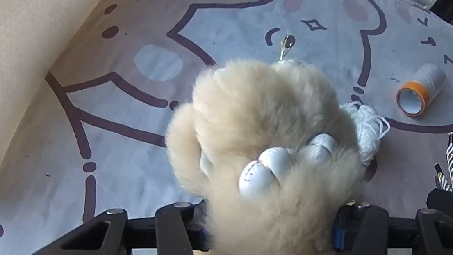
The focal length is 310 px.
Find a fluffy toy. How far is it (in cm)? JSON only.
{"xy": [265, 142], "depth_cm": 11.0}
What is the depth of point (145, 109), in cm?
30.6
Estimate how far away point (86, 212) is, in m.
0.24
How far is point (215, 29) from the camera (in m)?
0.38
